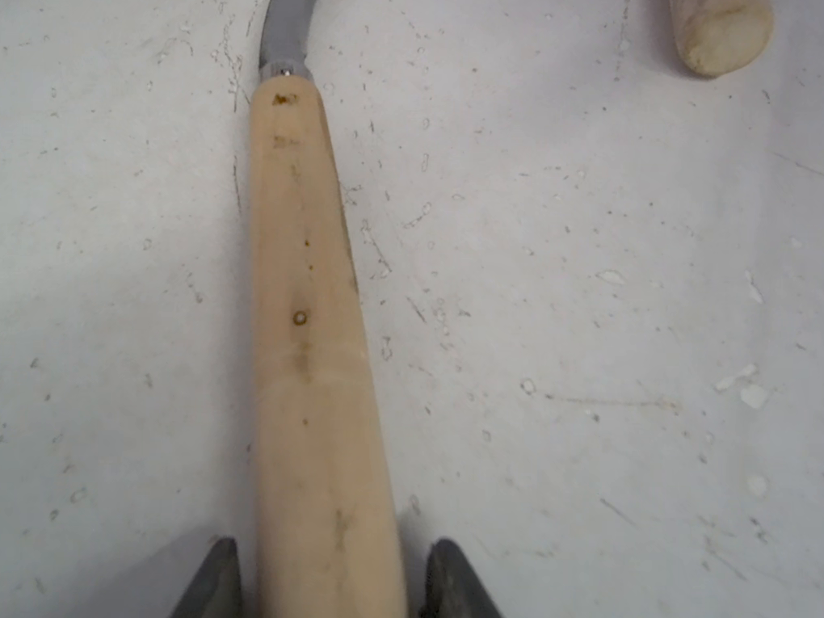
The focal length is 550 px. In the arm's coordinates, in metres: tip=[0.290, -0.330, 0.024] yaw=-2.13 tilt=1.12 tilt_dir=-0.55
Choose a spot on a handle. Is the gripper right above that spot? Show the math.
Handle: pixel (332, 577)
Spot straight below the gripper: (345, 569)
Offset right in the picture ≈ -0.001 m
Offset up in the picture ≈ -0.003 m
Picture right, in the arm's axes = (cos(yaw), sin(yaw)) = (cos(-2.13), sin(-2.13)) = (-0.531, -0.848)
Picture up, in the arm's axes = (-sin(yaw), cos(yaw)) = (0.848, -0.531)
Move = offset right × picture right + offset up × picture up = -0.001 × (-0.531, -0.848) + (-0.003) × (0.848, -0.531) = (-0.002, 0.002) m
Target = tip + move = (0.290, -0.330) + (-0.002, 0.002) = (0.288, -0.328) m
Length of the move = √((-0.002)² + 0.002²) = 0.003 m
Lined up (within 0.02 m)? 0.003 < 0.02, so yes
